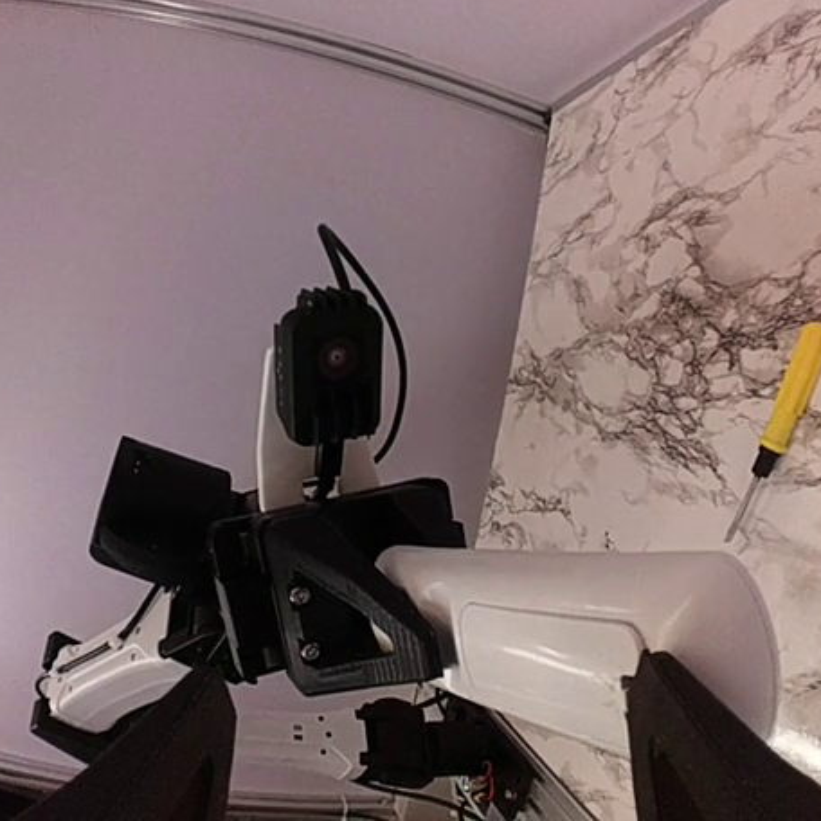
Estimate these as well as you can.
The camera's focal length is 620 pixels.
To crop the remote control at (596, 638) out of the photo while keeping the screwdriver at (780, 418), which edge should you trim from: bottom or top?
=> bottom
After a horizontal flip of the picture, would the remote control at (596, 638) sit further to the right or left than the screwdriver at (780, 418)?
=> right
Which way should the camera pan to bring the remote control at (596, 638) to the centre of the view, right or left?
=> right
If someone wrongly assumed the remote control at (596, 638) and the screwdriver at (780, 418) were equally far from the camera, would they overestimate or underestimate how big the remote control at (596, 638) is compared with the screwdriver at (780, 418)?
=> overestimate
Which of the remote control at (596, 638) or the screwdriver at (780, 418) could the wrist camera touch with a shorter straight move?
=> the remote control
